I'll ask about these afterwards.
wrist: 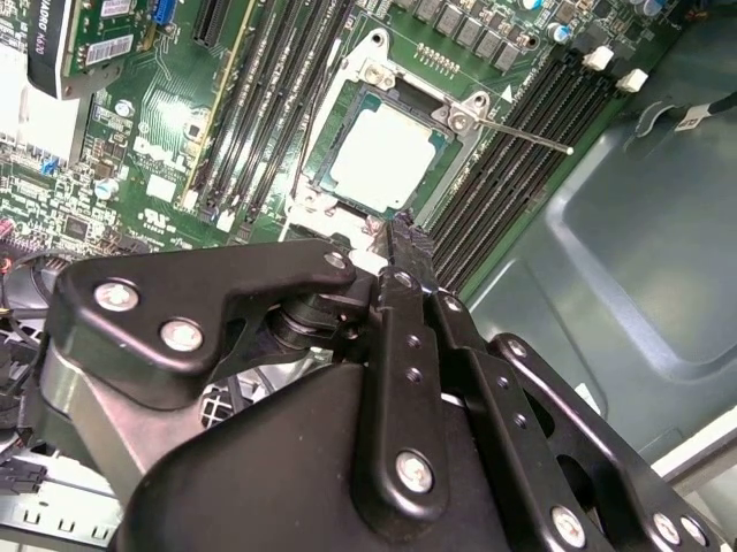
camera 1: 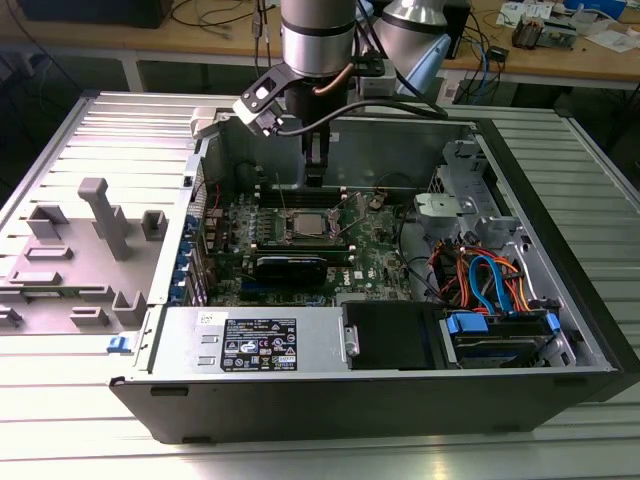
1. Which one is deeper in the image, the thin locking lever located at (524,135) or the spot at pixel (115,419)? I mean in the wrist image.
The thin locking lever located at (524,135).
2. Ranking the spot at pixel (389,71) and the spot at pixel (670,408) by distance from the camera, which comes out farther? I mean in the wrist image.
The spot at pixel (389,71).
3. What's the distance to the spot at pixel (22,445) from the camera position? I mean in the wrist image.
9.2 in.
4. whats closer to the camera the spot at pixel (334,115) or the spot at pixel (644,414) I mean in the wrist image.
The spot at pixel (644,414).
